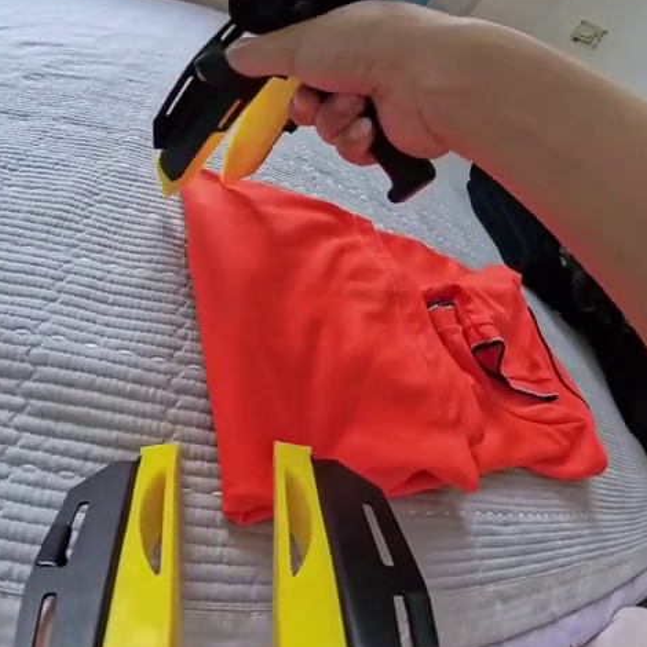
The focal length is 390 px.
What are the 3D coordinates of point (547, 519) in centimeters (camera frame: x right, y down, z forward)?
(22.5, 16.6, 31.2)

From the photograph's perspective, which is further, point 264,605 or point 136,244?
point 136,244

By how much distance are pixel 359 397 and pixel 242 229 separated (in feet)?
0.44

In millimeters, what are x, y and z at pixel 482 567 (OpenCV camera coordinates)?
(124, 162, 232)

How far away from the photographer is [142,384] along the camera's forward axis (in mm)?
175

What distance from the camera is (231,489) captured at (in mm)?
158

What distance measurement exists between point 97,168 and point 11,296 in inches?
6.47

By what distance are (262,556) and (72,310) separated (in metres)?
0.16

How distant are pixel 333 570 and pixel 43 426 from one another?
14.4 centimetres

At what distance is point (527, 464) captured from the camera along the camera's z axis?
32.8cm

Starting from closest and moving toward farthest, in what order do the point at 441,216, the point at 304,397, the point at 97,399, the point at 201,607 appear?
the point at 201,607 < the point at 97,399 < the point at 304,397 < the point at 441,216

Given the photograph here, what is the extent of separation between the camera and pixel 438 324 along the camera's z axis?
0.34m

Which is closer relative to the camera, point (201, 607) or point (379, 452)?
point (201, 607)

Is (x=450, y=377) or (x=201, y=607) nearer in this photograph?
(x=201, y=607)

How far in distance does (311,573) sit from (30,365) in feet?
0.53

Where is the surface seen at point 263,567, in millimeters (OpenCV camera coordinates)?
(-25, 112, 154)

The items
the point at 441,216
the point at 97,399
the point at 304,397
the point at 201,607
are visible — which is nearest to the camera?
the point at 201,607

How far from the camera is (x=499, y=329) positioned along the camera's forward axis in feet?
1.31

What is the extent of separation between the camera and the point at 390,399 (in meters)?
0.23

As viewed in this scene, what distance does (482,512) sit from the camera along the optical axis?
0.865 ft

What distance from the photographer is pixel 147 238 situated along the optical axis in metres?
0.25

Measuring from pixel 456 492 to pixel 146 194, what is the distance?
0.33m

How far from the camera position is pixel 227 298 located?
8.67 inches
